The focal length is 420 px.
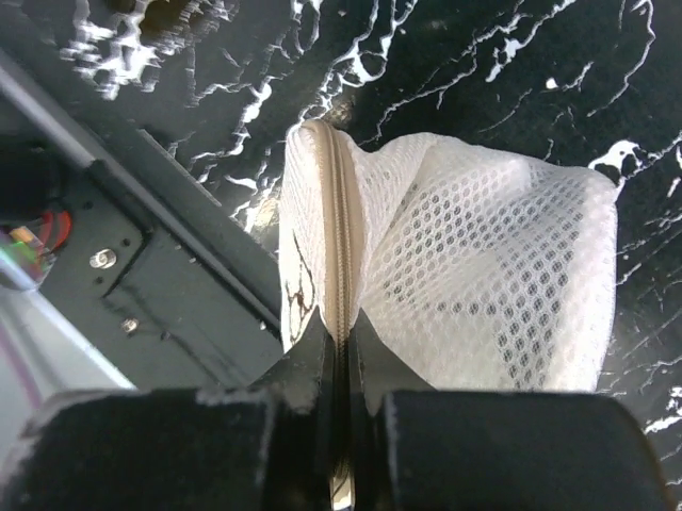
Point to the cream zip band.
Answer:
(333, 234)

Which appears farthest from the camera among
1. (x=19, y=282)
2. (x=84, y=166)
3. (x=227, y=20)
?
(x=19, y=282)

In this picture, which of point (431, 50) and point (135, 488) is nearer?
point (135, 488)

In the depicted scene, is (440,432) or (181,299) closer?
(440,432)

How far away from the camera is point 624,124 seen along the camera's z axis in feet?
0.77

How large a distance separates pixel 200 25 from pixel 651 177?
29.5 centimetres

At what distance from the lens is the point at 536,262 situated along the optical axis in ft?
0.54

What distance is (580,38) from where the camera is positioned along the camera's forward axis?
232 millimetres

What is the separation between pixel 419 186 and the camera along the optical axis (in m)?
0.20

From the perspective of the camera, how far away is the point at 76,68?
29.8 cm

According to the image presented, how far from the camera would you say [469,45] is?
24.4 cm

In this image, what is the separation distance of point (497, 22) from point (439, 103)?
0.05 metres

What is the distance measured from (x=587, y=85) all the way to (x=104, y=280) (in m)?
0.35

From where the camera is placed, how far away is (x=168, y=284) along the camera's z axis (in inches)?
12.24

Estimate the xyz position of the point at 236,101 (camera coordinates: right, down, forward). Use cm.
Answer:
(-7.3, -10.6, 27.8)

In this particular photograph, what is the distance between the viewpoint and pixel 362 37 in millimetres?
255

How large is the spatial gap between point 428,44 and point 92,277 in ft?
0.96

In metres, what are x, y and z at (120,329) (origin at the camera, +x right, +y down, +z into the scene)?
(-0.176, 0.054, 0.324)
